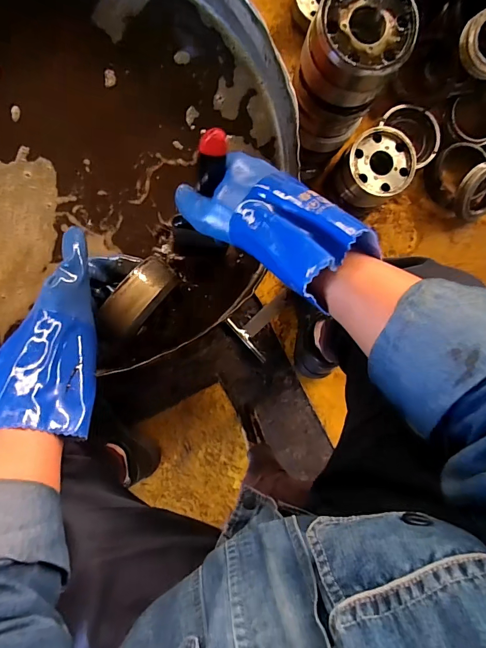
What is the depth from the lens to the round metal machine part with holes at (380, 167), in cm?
70.9
